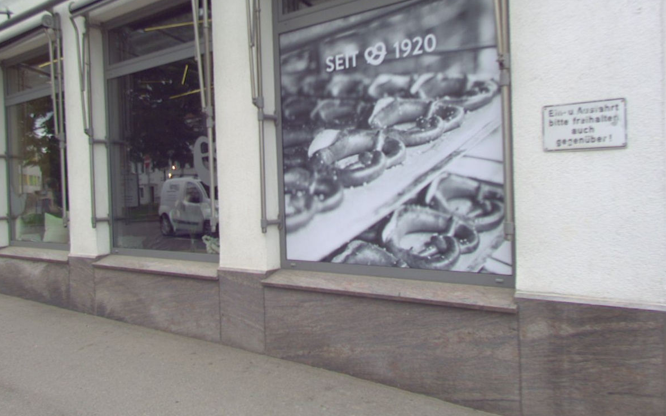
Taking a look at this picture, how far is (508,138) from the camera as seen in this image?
10.3 feet

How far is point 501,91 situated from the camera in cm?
340

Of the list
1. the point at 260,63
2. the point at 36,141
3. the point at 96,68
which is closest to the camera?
the point at 260,63

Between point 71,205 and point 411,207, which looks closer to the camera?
point 411,207

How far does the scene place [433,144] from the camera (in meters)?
3.67

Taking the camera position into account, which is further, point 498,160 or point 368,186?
point 368,186

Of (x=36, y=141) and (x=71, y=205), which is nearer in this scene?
(x=71, y=205)

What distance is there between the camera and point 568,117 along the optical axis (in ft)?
10.1

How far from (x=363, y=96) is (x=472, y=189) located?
0.99 metres

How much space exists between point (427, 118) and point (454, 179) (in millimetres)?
411

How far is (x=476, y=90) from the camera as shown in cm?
346

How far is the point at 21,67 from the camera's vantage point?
7.27m

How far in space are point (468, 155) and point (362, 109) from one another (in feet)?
2.65

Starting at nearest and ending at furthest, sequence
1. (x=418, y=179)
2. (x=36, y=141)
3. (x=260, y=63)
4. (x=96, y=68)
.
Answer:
(x=418, y=179), (x=260, y=63), (x=96, y=68), (x=36, y=141)

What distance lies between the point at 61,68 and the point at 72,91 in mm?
343

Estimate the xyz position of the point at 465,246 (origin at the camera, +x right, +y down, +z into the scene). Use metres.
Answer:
(0.81, 0.23, 3.57)

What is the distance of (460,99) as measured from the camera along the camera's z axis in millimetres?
3545

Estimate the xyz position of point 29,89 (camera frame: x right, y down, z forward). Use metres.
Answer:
(-4.15, -1.58, 7.29)

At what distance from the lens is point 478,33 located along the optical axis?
3468 mm

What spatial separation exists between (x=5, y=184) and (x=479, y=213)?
20.5 feet

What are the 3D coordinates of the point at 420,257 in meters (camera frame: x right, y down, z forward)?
(0.56, 0.31, 3.74)

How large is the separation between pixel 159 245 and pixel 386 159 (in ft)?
9.08

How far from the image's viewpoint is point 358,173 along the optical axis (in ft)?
13.1
